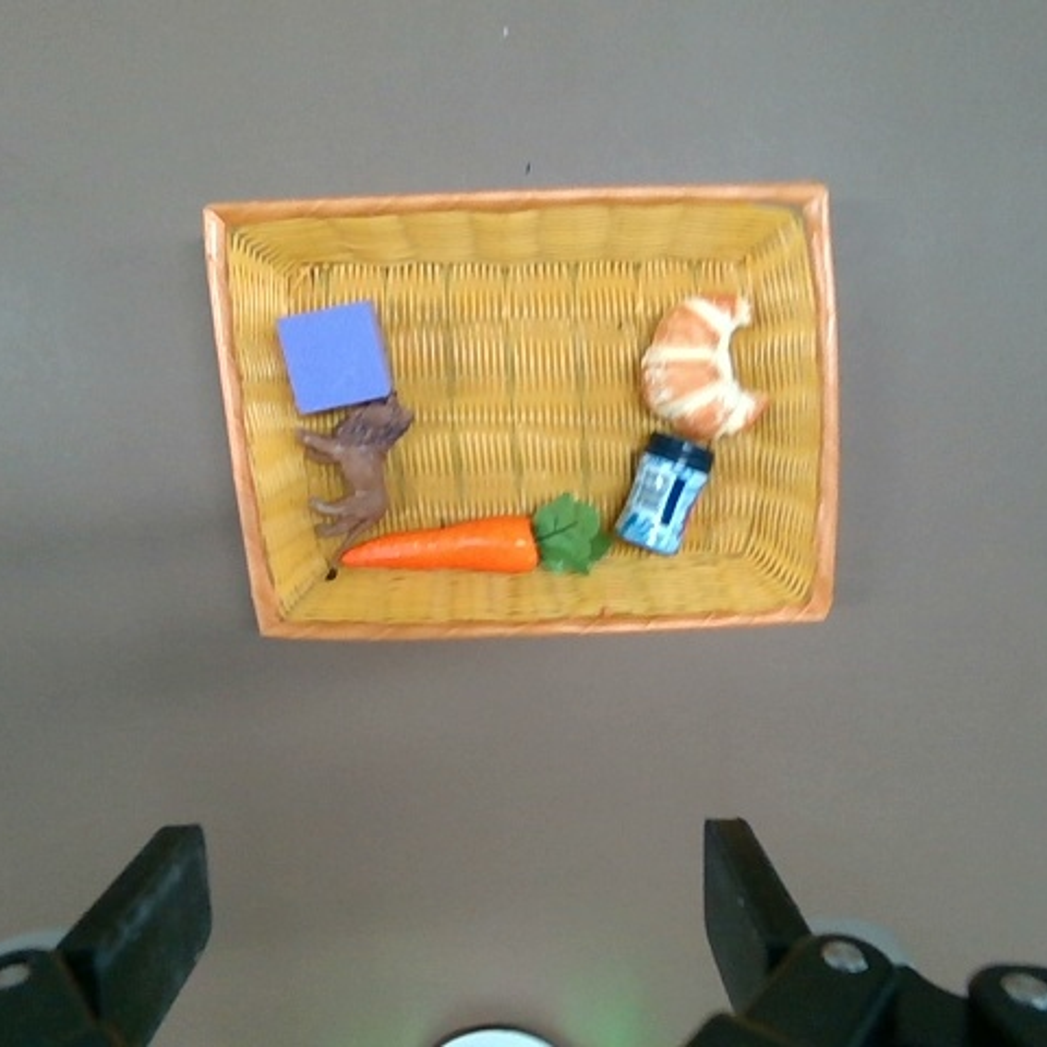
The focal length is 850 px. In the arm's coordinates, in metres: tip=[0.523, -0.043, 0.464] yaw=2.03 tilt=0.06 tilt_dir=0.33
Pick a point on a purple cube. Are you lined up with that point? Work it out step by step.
Purple cube: at (332, 347)
Going straight down, the gripper lands at: (498, 496)
Gap right in the image ≈ -0.102 m
Gap up in the image ≈ 0.106 m
Image right, in the arm's axes = (cos(yaw), sin(yaw)) = (cos(2.03), sin(2.03)) = (-0.443, 0.896)
Image up, in the arm's axes = (-sin(yaw), cos(yaw)) = (-0.896, -0.443)
Move = gap right * image right + gap up * image up = -0.102 * (-0.443, 0.896) + 0.106 * (-0.896, -0.443) = (-0.050, -0.138) m
New position = tip + move = (0.523, -0.043) + (-0.050, -0.138) = (0.473, -0.181) m
Distance to move = sqrt((-0.050)^2 + (-0.138)^2) = 0.147 m
Lined up (within 0.02 m)? 0.147 >= 0.02, so no
